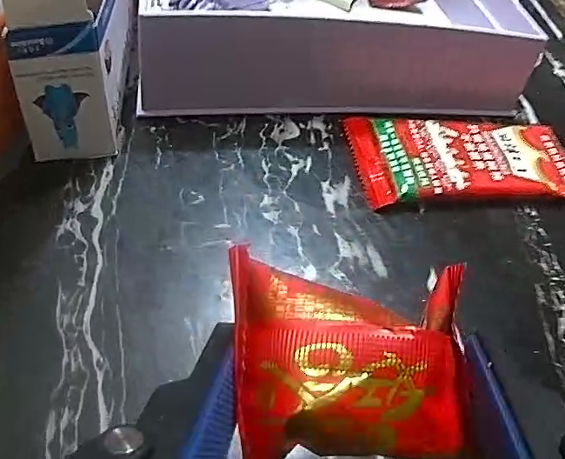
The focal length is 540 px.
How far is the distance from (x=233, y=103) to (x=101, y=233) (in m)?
0.096

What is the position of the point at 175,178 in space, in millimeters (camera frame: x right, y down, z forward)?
(-49, -22, 237)

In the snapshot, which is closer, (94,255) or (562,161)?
(94,255)

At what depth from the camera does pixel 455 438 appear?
0.097 m

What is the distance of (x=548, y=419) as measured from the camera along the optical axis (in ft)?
0.251

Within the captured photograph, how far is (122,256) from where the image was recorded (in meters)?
0.208

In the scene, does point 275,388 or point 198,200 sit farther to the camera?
point 198,200

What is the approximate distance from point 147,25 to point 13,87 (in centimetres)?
6.5

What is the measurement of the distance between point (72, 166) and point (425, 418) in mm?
197

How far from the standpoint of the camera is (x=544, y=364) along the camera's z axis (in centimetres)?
19.7

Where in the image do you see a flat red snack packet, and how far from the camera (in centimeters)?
[462,162], 25.1 centimeters

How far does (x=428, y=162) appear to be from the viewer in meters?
0.249

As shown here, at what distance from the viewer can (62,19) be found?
0.586 feet

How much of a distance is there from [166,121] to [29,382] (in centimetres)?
14.4

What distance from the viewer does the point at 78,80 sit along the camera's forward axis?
0.202 m

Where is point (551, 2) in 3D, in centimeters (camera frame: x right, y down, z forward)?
(25.8, -22.2, 43.8)

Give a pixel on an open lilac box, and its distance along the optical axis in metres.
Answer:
(336, 64), 0.253 metres

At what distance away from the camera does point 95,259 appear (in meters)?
0.205

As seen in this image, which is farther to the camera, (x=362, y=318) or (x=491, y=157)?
(x=491, y=157)
